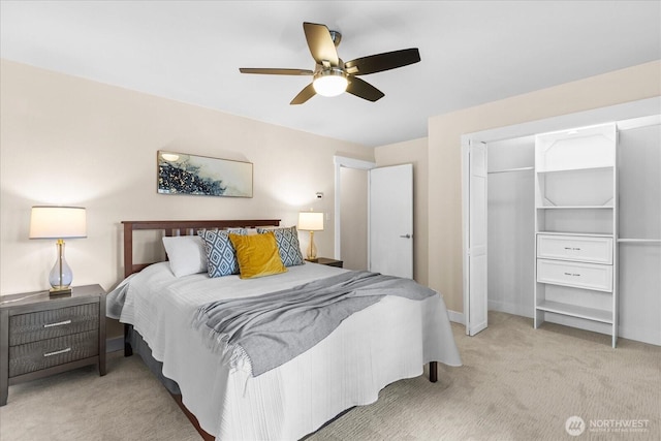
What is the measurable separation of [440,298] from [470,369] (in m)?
0.74

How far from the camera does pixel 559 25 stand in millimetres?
2059

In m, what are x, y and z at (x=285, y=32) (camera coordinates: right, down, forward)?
(-0.30, -1.24, 2.12)

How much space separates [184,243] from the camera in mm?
2912

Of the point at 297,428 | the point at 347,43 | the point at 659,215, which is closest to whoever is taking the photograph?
the point at 297,428

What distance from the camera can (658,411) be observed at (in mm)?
2064

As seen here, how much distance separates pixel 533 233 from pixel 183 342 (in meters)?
4.00

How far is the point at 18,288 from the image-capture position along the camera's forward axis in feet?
8.37

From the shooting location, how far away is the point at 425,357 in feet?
7.72

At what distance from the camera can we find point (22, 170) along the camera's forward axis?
2.56 meters

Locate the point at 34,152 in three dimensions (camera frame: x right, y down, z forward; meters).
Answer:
(-2.42, -0.56, 2.61)

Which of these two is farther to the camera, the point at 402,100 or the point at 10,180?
the point at 402,100

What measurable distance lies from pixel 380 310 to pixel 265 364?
85 cm

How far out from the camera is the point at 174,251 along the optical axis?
2807 mm

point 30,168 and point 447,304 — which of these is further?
point 447,304

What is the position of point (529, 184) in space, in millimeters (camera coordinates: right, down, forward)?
(2456, -447, 3949)

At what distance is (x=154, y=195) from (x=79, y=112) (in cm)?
92

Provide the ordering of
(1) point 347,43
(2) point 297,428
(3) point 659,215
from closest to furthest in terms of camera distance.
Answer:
(2) point 297,428, (1) point 347,43, (3) point 659,215

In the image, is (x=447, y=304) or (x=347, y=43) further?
(x=447, y=304)

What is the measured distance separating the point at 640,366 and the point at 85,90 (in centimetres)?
533

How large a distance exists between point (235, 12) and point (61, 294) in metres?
2.43

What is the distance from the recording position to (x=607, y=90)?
278cm

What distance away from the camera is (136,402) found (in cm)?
219
